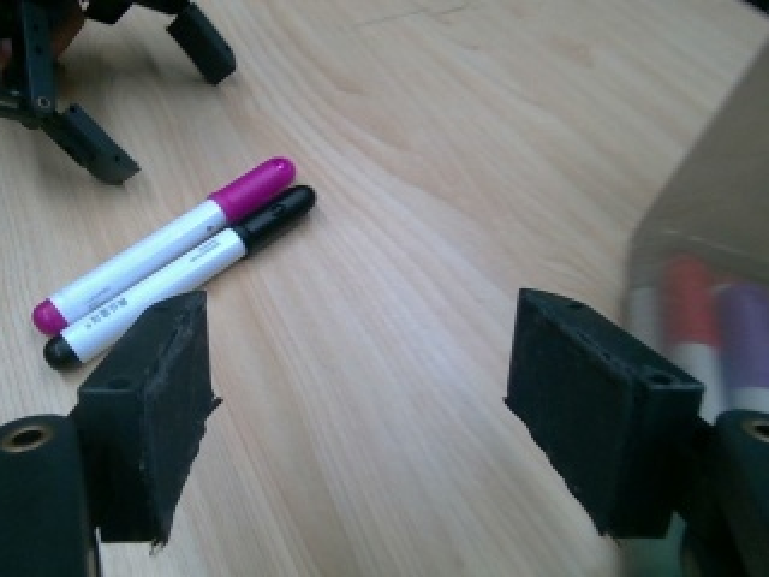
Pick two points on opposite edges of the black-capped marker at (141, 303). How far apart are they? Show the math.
Real size: about 13.3 cm
Edge pixels: (48, 363), (313, 193)
Size in pixels = sqrt((313 - 48)^2 + (363 - 193)^2) = 315 px
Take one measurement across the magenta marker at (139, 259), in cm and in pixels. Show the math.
Real size: about 13.0 cm
Edge pixels: (37, 323), (291, 166)
Size in pixels = sqrt((291 - 37)^2 + (323 - 166)^2) = 299 px
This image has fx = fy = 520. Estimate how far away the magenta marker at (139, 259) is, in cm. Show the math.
Distance = focal length * real size / size in pixels = 520 * 13.0 / 299 = 22.6 cm
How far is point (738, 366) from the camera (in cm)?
18.8
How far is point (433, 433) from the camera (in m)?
0.200
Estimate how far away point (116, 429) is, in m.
0.067
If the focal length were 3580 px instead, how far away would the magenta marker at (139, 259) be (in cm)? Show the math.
Distance = focal length * real size / size in pixels = 3580 * 13.0 / 299 = 155.7 cm
